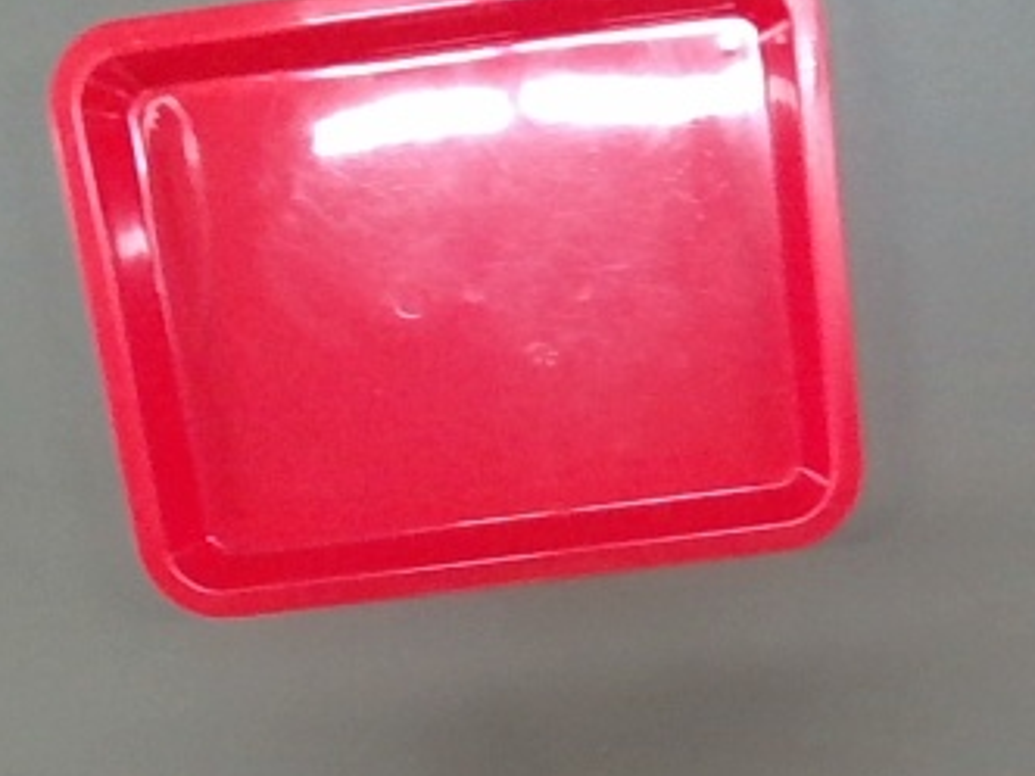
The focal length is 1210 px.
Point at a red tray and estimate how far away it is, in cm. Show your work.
Position in the image: (466, 260)
Endpoints: (95, 329), (841, 234)
Size in pixels = sqrt((841 - 95)^2 + (329 - 234)^2) = 752 px
Actual size ≈ 33.0 cm
Distance = focal length * actual size / size in pixels = 1210 * 33.0 / 752 = 53.1 cm
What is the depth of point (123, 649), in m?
0.587
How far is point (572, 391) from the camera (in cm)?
56.5
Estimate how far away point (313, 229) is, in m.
0.549
